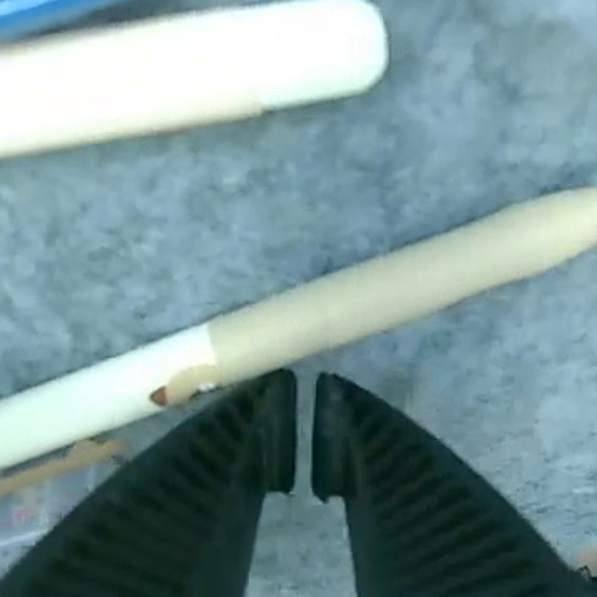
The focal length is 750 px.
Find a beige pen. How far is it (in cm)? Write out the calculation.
Position in the image: (298, 310)
Edge pixels: (205, 322), (228, 383)
Size in pixels = √((228 - 205)² + (383 - 322)²) = 65 px
Real size ≈ 1.0 cm
Distance from the camera = focal length · real size / size in pixels = 750 · 1.0 / 65 = 11.5 cm
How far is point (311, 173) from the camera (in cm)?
10.4
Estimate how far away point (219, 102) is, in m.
0.09
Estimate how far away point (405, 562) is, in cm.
8.7
